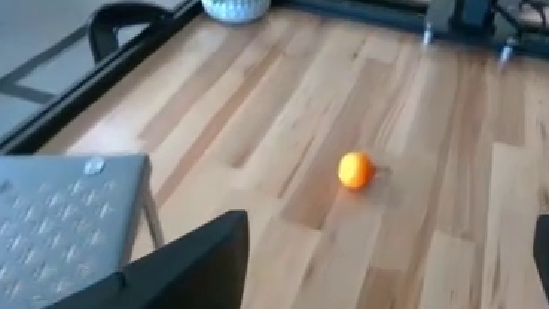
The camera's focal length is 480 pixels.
Which one is less deep in the scene, the spot at (366, 228) or the spot at (460, 31)?
(a) the spot at (366, 228) (b) the spot at (460, 31)
Answer:
a
What is the true 3D distance from the spot at (259, 122) to the spot at (223, 153)?
(a) 0.028 m (b) 0.058 m
Answer:
b
depth of the spot at (39, 18)
(a) 24.918 m (b) 11.779 m (c) 5.568 m (d) 2.632 m
Answer:
d
Compare the spot at (223, 153) with the spot at (55, 46): which one is closer to the camera?
(a) the spot at (55, 46) (b) the spot at (223, 153)
Answer:
b
Depth reading at the spot at (447, 88)?
(a) 0.349 m (b) 0.220 m (c) 0.552 m (d) 0.873 m
Answer:
c
How far back from the lens is the spot at (259, 122)?
(a) 0.507 m (b) 0.288 m
Answer:
a
What's the distance between the spot at (55, 46) and the spot at (39, 18)?
(a) 0.176 m (b) 0.349 m
Answer:
b
What's the spatial distance between the spot at (366, 228) and the spot at (447, 88)?
(a) 0.398 m (b) 0.246 m (c) 0.643 m
Answer:
b
